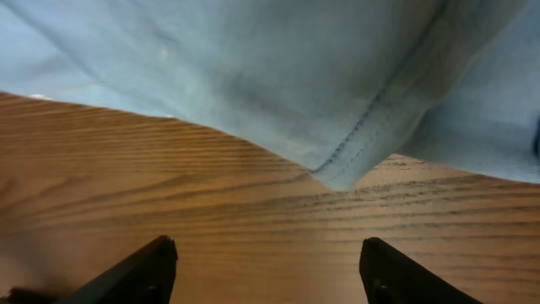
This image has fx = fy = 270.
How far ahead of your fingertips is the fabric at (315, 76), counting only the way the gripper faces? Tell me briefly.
36 mm ahead.
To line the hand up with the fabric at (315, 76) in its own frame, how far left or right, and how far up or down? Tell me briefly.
It's 19 mm to the right and 53 mm up.
